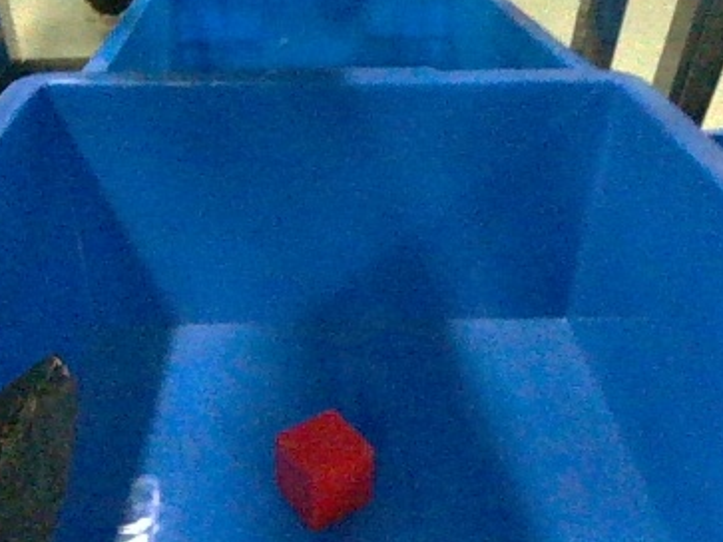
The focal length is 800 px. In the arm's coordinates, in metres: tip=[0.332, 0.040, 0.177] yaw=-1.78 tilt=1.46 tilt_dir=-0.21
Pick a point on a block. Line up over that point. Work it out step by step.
Block: pixel (325, 467)
Spot straight below the gripper: below the image
Offset right in the image ≈ -0.016 m
Offset up in the image ≈ 0.163 m
Image right, in the arm's axes = (cos(yaw), sin(yaw)) = (cos(-1.78), sin(-1.78)) = (-0.208, -0.978)
Image up, in the arm's axes = (-sin(yaw), cos(yaw)) = (0.978, -0.208)
Move = offset right × image right + offset up × image up = -0.016 × (-0.208, -0.978) + 0.163 × (0.978, -0.208) = (0.163, -0.018) m
Target = tip + move = (0.332, 0.040) + (0.163, -0.018) = (0.495, 0.022) m
Length of the move = √(0.163² + (-0.018)²) = 0.164 m
Lined up already (within 0.02 m)? 0.164 ≥ 0.02, so no
